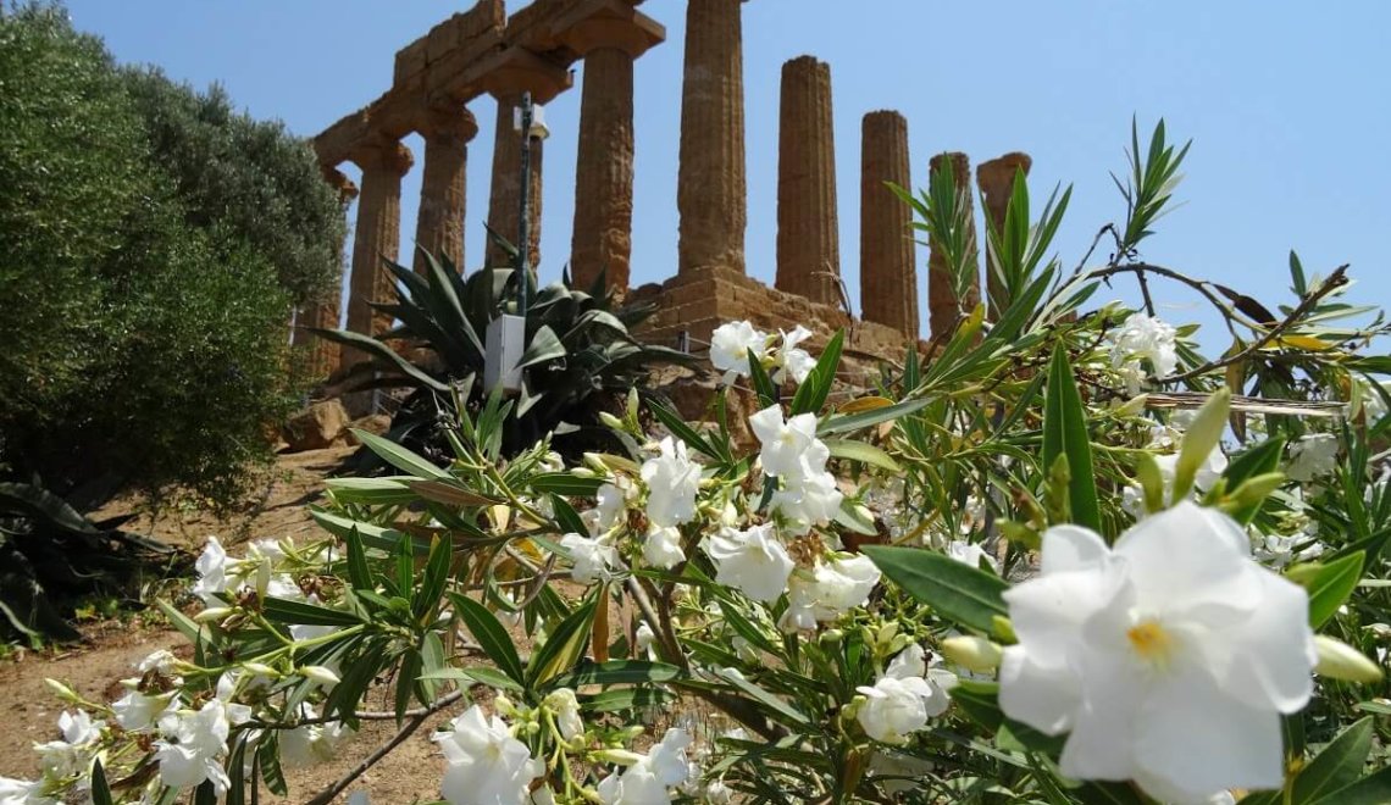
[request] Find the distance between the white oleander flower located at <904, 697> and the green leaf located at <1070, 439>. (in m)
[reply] 0.197 m or so.
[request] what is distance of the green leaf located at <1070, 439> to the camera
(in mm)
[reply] Maybe 647 mm.
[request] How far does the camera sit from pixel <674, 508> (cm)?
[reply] That's 74.7 cm.
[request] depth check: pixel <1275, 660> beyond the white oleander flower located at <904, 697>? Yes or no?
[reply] No
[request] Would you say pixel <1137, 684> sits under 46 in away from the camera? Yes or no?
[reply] Yes
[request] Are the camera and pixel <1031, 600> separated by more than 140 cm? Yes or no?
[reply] No
